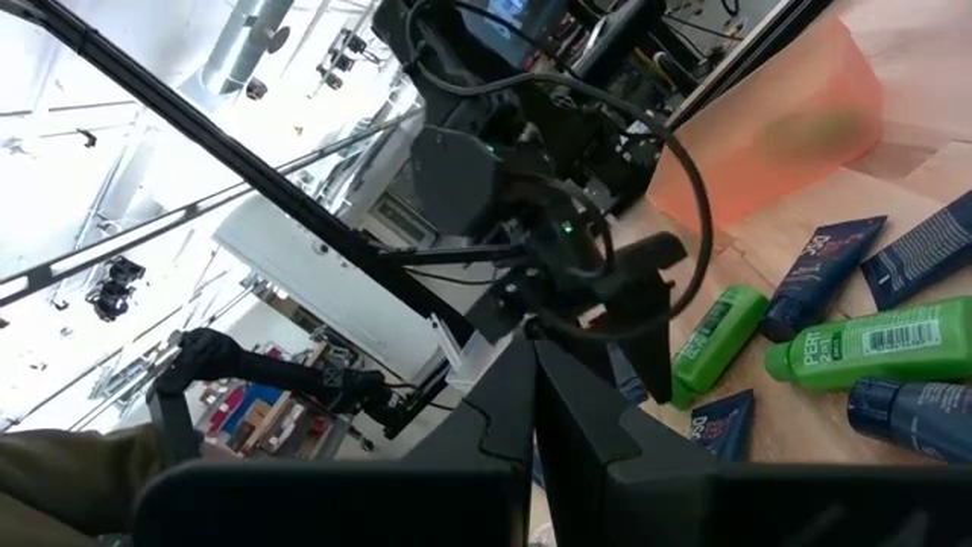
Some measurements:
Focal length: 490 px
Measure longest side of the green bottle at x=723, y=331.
Probably 9.7 centimeters.
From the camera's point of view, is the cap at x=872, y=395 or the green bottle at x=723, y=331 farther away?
My answer is the green bottle.
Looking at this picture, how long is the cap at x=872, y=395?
Roughly 2.6 centimeters at its longest.
